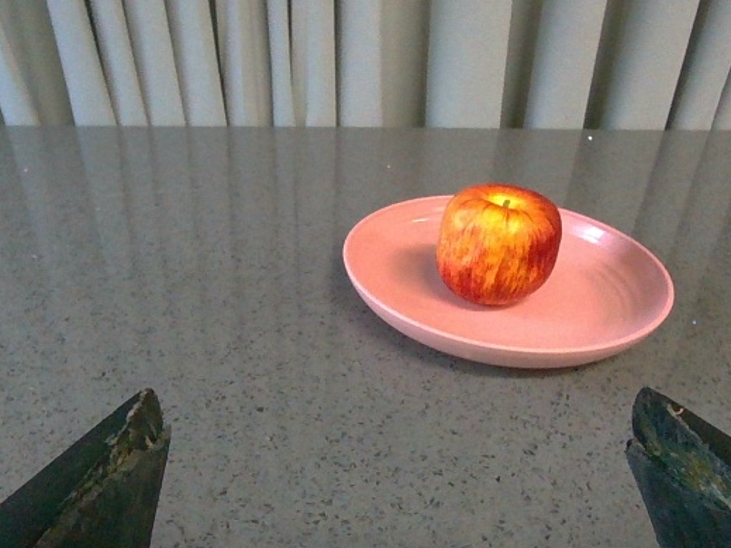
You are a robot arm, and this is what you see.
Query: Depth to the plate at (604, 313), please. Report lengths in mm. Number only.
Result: 341
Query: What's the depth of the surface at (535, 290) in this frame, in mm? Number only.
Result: 331
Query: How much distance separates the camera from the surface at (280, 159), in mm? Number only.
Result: 601
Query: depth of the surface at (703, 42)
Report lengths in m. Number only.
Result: 0.69
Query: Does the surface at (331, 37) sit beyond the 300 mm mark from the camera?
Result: yes
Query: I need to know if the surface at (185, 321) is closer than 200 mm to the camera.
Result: no
